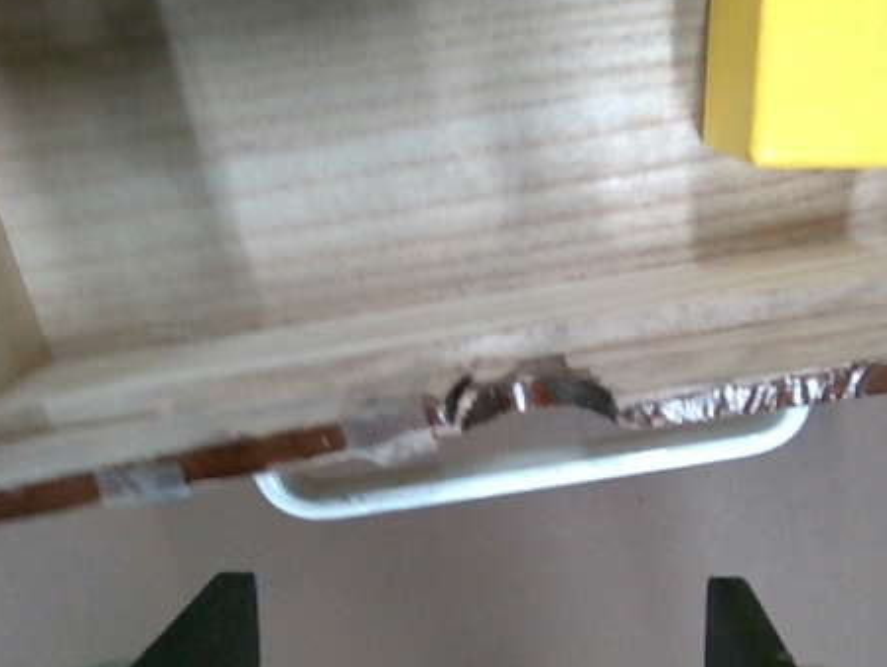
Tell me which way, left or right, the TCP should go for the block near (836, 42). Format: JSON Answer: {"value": "right"}
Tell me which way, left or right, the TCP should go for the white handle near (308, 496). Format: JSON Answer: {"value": "left"}
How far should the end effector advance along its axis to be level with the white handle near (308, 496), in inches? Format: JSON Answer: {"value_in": 2.2}
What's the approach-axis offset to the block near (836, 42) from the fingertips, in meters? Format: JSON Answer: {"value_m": 0.023}
